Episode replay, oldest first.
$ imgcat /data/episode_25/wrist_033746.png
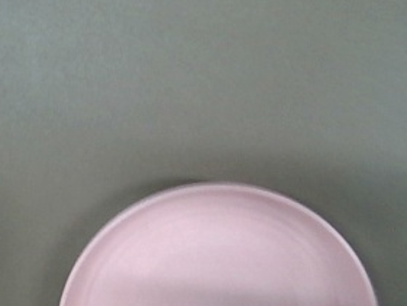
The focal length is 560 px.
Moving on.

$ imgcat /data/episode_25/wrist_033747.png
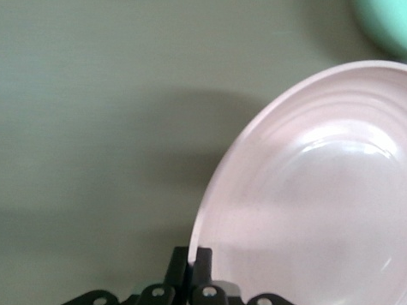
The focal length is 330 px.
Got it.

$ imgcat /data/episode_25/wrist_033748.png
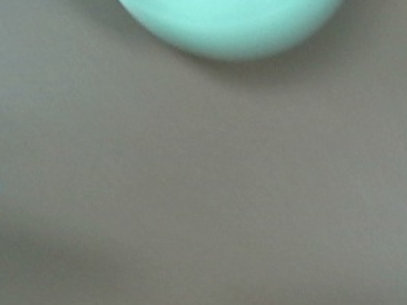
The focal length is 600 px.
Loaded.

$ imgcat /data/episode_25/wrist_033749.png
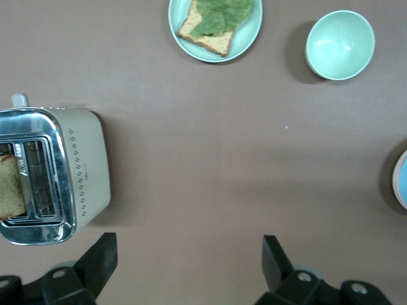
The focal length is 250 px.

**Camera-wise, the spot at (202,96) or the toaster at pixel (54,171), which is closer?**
the toaster at pixel (54,171)

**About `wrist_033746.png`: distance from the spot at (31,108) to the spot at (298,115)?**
about 16.4cm

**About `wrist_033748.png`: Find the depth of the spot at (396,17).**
about 34.6cm

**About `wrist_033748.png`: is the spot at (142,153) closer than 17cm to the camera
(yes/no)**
no

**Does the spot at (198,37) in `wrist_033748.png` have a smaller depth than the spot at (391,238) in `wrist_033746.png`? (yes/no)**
yes

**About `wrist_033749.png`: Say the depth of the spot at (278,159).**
about 58.6cm

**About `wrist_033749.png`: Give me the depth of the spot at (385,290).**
about 61.8cm

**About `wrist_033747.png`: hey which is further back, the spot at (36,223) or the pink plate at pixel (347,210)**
the spot at (36,223)

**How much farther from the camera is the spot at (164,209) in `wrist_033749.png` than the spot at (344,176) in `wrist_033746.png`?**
25.7cm

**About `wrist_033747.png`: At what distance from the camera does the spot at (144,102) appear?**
about 26.4cm

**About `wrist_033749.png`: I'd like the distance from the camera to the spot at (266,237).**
about 14.1cm

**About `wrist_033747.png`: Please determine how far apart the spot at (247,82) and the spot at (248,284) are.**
about 16.2cm

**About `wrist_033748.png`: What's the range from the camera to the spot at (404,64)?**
about 34.5cm

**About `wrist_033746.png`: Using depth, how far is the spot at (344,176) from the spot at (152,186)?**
about 11.8cm

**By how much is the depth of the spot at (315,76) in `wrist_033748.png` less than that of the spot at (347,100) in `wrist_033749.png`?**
21.7cm

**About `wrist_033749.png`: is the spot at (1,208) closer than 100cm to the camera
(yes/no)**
yes

